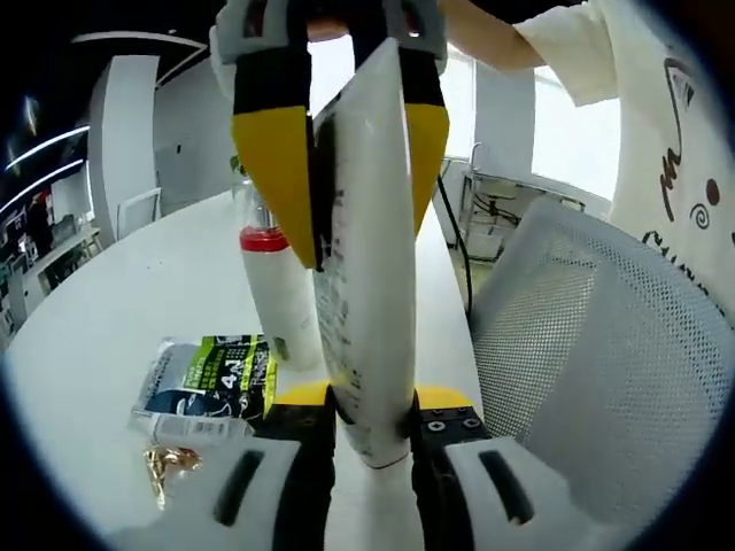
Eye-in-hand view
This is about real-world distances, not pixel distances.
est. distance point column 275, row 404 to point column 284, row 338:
4.2 in
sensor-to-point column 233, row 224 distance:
23.2 in
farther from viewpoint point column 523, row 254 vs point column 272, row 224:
point column 523, row 254
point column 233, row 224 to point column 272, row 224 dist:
22.0 in
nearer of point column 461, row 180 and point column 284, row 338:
point column 284, row 338
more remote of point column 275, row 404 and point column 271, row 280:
point column 271, row 280
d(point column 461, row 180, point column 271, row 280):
88.9 in
